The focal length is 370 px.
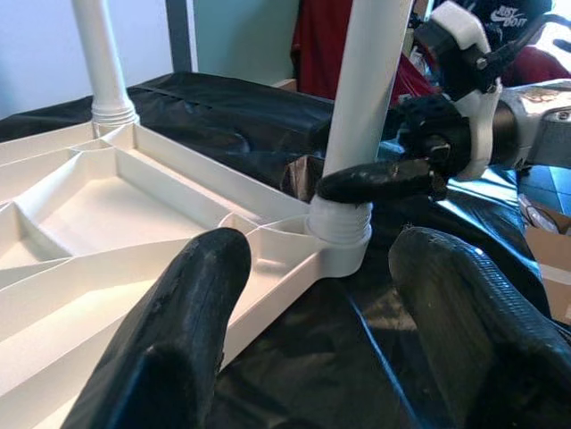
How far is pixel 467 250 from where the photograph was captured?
0.247ft

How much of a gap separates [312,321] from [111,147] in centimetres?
29.3

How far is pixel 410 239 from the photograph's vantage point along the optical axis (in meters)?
0.094

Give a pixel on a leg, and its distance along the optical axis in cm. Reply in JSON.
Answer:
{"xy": [361, 99], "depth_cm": 23.2}

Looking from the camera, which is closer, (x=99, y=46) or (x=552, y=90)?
(x=552, y=90)

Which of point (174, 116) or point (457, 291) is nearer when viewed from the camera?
point (457, 291)

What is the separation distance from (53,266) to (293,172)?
25.3cm

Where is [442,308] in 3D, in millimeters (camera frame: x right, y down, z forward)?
(32, 20, 76)

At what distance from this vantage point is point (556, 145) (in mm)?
253

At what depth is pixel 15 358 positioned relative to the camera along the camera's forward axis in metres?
0.203

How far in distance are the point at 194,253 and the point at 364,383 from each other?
183 millimetres

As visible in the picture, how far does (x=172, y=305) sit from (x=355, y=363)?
0.197 metres

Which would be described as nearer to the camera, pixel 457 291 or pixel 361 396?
pixel 457 291

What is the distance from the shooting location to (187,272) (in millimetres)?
71

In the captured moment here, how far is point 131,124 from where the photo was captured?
1.404ft

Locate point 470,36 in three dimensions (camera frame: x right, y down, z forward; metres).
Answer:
(0.103, -0.101, 0.205)

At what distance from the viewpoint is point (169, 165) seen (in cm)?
40.6

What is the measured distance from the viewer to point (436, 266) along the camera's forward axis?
7.8 centimetres
